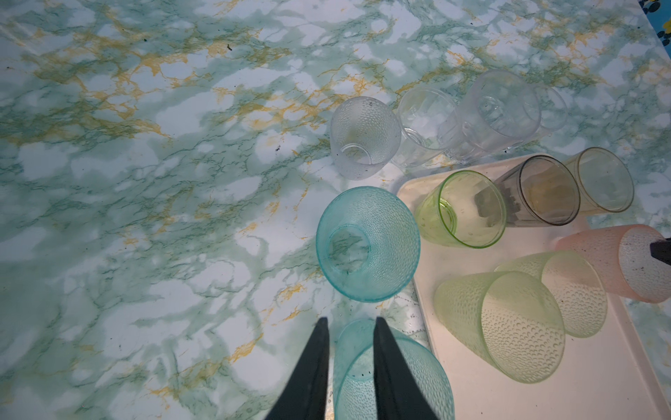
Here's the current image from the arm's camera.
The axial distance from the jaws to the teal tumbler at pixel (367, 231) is 16.8 cm.
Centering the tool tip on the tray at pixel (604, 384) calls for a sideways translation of 31.1 cm to the right.
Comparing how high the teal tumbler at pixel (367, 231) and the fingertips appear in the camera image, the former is higher.
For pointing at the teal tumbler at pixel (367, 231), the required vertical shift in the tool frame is down.
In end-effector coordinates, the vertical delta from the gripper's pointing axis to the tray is 23.5 cm down.
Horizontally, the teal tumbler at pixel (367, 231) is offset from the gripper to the right.
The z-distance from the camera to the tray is 28.7 cm.
